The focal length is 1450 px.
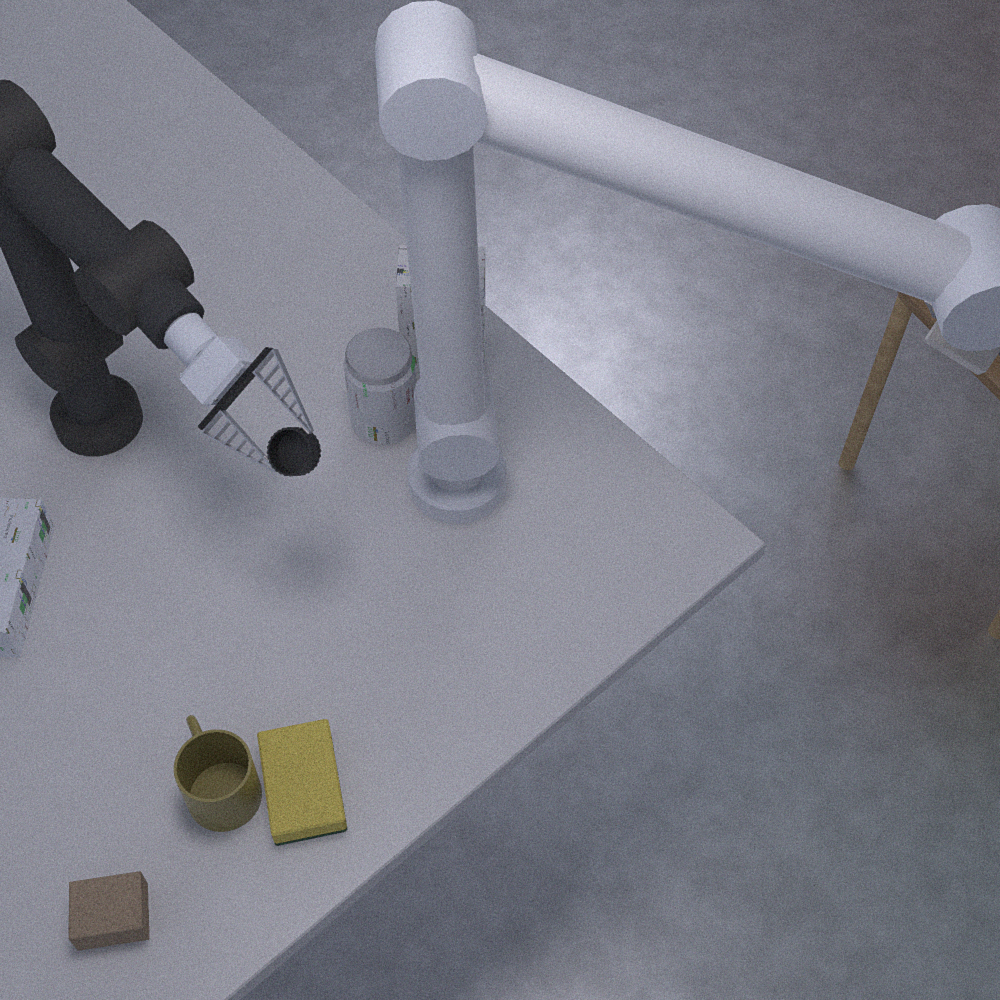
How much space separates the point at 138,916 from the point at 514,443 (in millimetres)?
677

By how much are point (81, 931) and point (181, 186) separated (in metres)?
1.009

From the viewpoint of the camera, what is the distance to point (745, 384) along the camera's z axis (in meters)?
2.584

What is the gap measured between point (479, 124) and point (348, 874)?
728mm

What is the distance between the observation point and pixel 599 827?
6.978 ft

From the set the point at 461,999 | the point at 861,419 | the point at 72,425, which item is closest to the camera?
the point at 72,425

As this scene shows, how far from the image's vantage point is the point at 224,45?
120.97 inches

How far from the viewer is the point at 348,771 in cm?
148.1

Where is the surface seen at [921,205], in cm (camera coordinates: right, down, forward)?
(82.3, -57.5, 283.3)

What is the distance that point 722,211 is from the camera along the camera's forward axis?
3.958ft

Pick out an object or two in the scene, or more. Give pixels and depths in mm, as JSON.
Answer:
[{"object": "cap", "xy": [293, 451], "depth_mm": 1380}, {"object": "mug", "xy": [216, 776], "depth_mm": 1472}]

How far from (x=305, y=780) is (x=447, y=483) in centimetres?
37.2

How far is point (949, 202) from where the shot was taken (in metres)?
2.838

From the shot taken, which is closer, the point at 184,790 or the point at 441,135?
the point at 441,135

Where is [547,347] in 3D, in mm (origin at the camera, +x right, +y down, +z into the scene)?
(86, -276, 2627)

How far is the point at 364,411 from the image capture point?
165.2 cm

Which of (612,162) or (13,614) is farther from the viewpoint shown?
(13,614)

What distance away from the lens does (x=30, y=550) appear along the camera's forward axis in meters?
1.563
